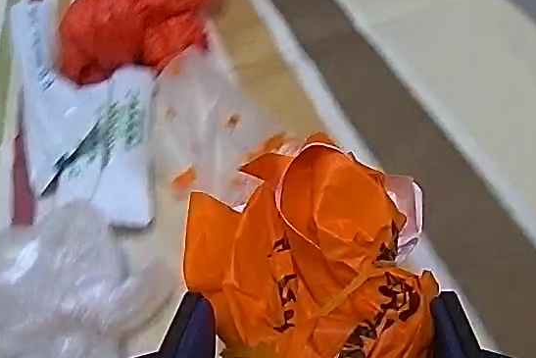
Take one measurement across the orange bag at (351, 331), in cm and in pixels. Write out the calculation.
Real size ≈ 3.8 cm
Edges: (223, 341), (431, 326)
Size in pixels = √((431 − 223)² + (341 − 326)²) = 209 px
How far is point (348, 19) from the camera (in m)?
0.287
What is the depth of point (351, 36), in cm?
27.6
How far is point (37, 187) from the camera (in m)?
0.231
